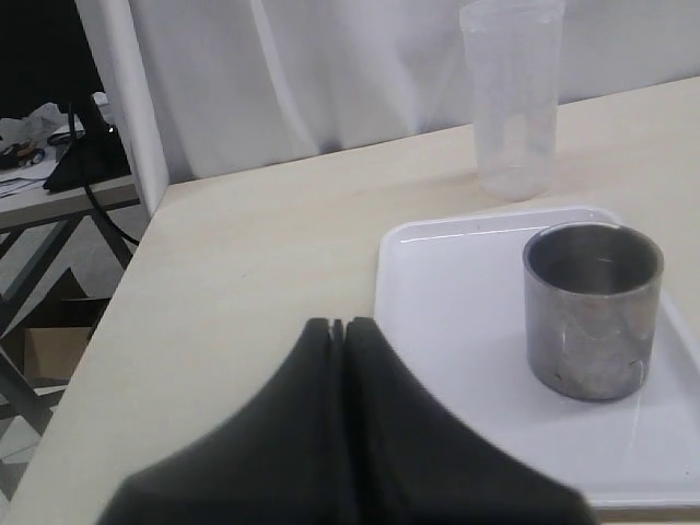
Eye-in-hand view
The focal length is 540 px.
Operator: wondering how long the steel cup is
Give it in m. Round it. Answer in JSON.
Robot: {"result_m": 0.10}
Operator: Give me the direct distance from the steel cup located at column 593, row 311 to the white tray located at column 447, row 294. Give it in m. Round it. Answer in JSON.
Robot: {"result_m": 0.14}
